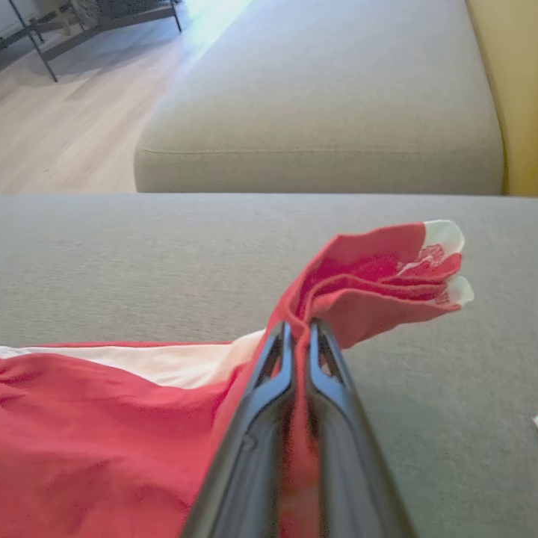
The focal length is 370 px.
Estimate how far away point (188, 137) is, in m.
0.551
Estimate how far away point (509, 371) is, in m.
0.229
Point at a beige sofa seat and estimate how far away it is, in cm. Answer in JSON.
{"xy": [325, 98], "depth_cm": 53.4}
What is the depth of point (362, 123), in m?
0.502
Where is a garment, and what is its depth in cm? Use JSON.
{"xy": [78, 425], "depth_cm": 20.0}
